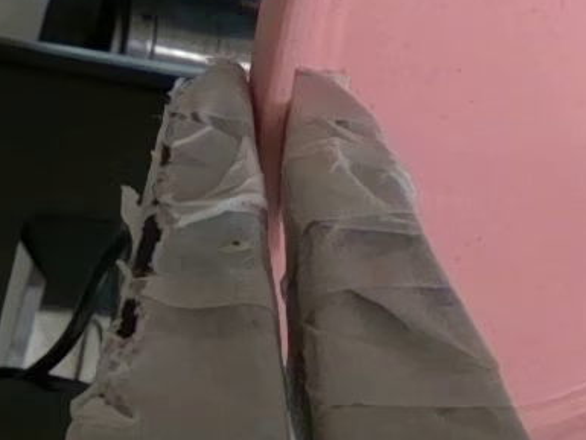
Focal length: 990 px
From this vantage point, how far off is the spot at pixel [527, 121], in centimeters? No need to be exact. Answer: Somewhere near 19 cm.
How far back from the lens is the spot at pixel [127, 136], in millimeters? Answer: It's 285 mm away.
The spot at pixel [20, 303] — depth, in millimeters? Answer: Estimated at 300 mm.
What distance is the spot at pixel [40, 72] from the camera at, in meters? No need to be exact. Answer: Its depth is about 0.27 m.
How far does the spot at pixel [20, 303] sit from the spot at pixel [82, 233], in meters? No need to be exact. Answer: Close to 0.03 m.
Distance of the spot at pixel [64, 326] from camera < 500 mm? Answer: yes
